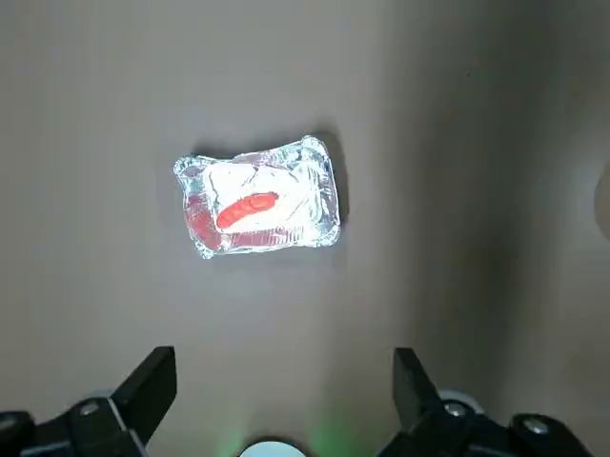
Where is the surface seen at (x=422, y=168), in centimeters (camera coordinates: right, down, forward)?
(17.3, -9.7, 54.9)

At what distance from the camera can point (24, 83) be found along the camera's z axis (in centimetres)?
55.2

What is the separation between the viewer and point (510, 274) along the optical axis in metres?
0.581

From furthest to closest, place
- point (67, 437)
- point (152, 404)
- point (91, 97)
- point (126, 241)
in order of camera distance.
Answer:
point (126, 241) → point (91, 97) → point (152, 404) → point (67, 437)

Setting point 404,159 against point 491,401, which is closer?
point 404,159

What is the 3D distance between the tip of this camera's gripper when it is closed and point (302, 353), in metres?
0.509

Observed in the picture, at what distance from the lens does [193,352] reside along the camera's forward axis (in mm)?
653

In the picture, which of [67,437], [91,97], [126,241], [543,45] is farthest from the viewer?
[126,241]

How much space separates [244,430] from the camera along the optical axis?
68.9 cm

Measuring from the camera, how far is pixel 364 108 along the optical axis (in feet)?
1.748

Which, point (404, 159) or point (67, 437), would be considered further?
point (404, 159)

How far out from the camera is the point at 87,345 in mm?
662

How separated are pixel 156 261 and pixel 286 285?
219 mm

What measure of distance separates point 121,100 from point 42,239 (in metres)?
0.275

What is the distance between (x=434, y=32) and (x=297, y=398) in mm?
625

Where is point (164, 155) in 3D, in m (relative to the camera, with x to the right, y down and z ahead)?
(-0.219, -0.121, 0.568)

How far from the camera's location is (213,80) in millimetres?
536

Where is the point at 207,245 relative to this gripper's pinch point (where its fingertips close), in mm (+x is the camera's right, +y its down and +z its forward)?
(-142, -33, 405)

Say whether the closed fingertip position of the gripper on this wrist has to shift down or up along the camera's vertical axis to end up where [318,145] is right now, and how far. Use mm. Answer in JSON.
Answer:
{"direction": "up", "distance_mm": 171}

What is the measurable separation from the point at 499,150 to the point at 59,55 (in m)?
0.661

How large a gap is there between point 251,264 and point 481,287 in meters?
0.373

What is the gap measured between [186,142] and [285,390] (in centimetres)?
45.7

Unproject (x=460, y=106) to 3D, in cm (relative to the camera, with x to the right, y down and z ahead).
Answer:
(22.0, -18.2, 52.4)

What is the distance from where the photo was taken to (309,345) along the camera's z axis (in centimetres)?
63.5

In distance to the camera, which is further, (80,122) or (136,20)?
(80,122)

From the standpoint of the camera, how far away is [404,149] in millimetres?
544

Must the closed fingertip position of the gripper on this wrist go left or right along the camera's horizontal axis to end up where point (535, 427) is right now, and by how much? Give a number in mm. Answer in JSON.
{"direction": "right", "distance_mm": 63}
